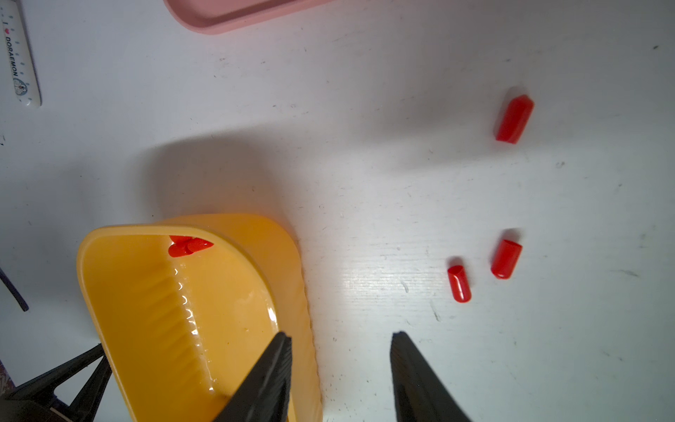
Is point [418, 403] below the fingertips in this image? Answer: Yes.
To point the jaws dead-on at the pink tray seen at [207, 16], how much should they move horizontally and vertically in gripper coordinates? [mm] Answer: You'd move 90 millimeters left and 126 millimeters up.
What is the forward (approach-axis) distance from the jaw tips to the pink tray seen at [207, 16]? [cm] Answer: Something like 13.7 centimeters.
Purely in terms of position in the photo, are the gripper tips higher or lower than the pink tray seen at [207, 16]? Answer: The gripper tips are lower in the photo.
